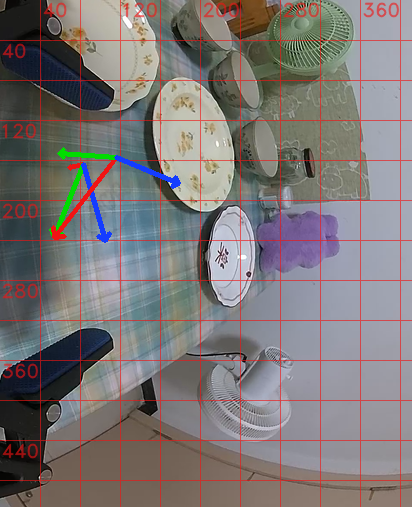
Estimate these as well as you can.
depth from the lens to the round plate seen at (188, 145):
39.1 cm
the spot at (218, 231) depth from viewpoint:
47.2 cm
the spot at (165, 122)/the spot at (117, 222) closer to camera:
The spot at (117, 222)
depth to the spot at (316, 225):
61.1 cm
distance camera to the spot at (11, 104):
16.7 cm
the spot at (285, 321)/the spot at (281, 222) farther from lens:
The spot at (285, 321)
